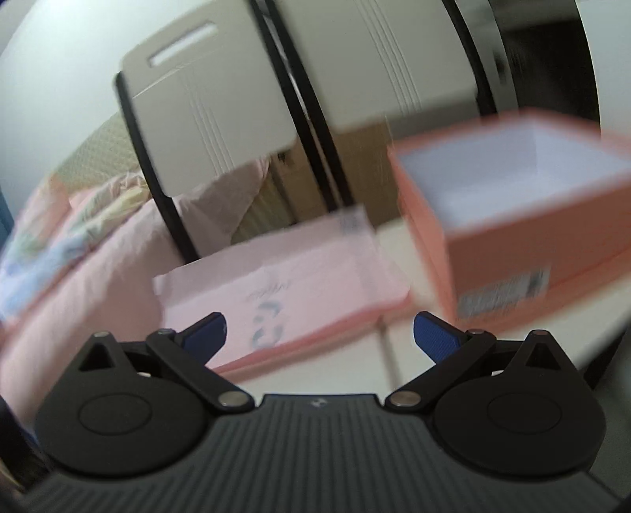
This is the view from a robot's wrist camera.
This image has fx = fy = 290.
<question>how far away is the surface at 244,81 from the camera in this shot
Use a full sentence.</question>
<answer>In this image, the depth of the surface at 244,81 is roughly 17.2 inches.</answer>
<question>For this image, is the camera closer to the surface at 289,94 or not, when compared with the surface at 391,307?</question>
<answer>No.</answer>
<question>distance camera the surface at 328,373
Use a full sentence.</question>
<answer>From the viewpoint of this photo, the surface at 328,373 is 10.6 inches away.</answer>
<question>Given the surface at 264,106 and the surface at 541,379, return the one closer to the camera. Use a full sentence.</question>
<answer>Of the surface at 264,106 and the surface at 541,379, the one in front from the camera's view is the surface at 541,379.</answer>
